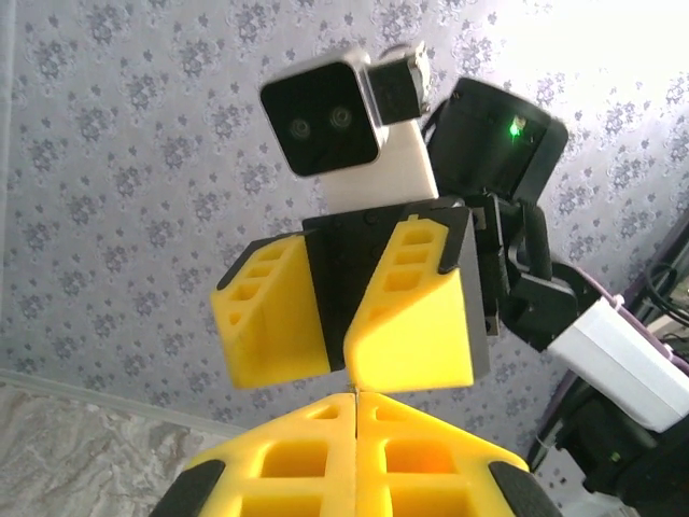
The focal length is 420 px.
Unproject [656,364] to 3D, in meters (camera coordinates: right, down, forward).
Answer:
(0.233, 0.080, 0.317)

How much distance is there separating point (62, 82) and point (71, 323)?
0.383 m

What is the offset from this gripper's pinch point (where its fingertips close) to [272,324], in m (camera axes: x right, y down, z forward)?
(-0.027, -0.013, 0.046)

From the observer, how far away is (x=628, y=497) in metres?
0.373

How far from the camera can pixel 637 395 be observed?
330 millimetres

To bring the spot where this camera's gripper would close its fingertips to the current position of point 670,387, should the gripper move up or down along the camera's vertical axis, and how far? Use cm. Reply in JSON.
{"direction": "down", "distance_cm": 6.6}

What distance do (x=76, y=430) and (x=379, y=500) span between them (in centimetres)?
74.0

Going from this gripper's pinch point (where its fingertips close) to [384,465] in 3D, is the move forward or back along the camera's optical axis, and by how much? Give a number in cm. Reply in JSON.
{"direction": "back", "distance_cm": 2.9}

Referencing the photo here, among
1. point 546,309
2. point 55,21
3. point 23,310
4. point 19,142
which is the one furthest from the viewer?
point 23,310

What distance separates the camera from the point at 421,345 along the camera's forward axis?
111 millimetres

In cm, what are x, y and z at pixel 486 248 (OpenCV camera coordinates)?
(5.7, -0.5, 17.7)

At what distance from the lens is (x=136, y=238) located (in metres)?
0.648

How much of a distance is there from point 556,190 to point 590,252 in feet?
0.430

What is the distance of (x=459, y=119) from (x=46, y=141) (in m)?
0.608

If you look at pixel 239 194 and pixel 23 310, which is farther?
pixel 23 310

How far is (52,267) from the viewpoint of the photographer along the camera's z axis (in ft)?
2.167

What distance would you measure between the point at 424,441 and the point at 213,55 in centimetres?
59.6

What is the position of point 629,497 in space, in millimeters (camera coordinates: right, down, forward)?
(250, 213, 373)

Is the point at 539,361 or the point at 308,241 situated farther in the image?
the point at 539,361

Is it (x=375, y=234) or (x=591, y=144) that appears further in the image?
(x=591, y=144)

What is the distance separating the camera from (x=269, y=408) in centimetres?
78.9

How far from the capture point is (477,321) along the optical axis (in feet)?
0.432

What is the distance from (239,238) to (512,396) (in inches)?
22.68

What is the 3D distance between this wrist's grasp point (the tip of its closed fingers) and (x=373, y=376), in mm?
15

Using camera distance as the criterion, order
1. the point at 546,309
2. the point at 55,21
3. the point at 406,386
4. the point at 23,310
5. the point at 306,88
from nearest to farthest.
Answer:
the point at 406,386 < the point at 306,88 < the point at 546,309 < the point at 55,21 < the point at 23,310

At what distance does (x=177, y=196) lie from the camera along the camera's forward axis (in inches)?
24.61

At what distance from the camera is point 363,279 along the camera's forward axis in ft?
0.602
